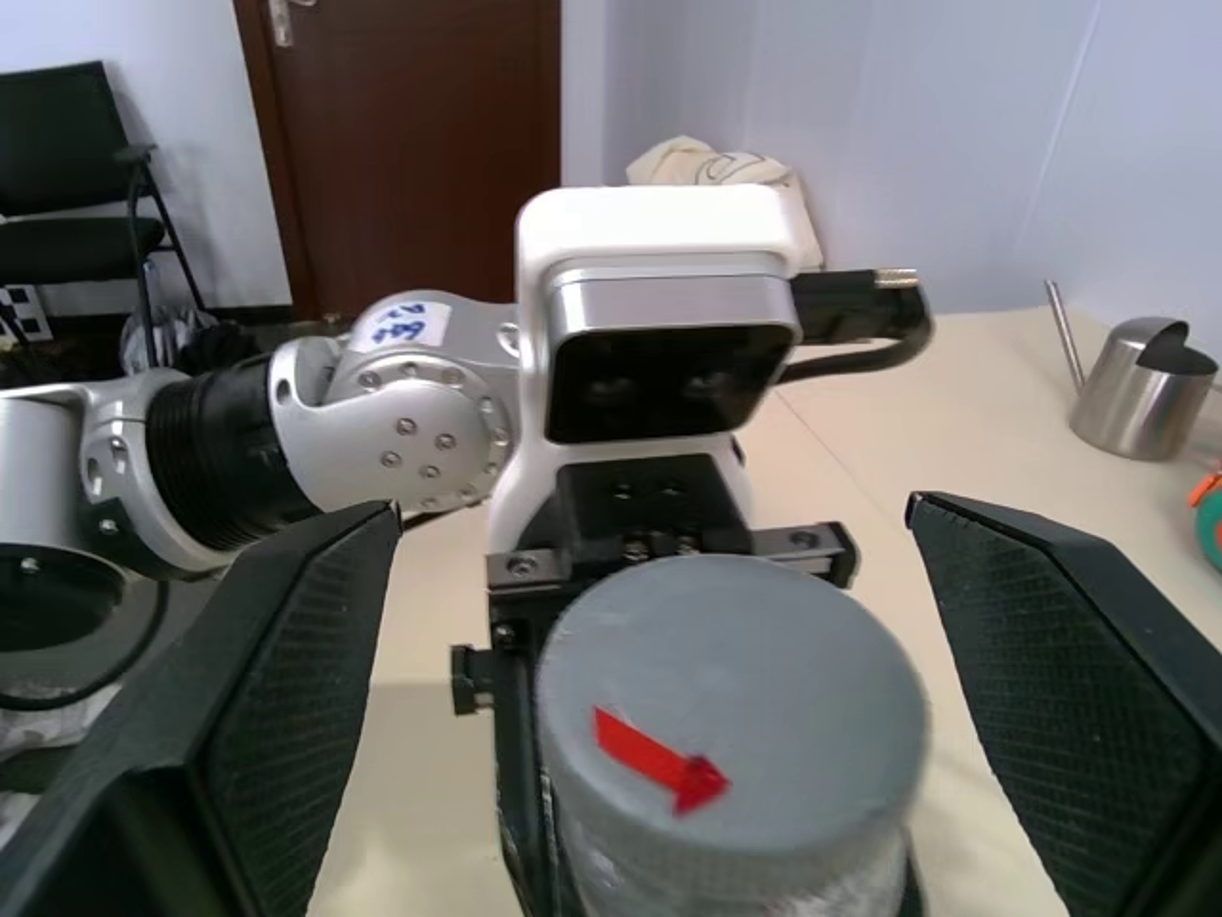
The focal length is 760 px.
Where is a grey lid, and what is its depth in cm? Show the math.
Position in the image: (739, 660)
Opposite edges: (539, 726), (925, 726)
Apparent span = 925 - 539 = 386 px
True span ≈ 4.0 cm
Depth = focal length * true span / apparent span = 760 * 4.0 / 386 = 7.9 cm
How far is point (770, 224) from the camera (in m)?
0.12
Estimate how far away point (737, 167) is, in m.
1.43
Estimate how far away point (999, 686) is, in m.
0.08
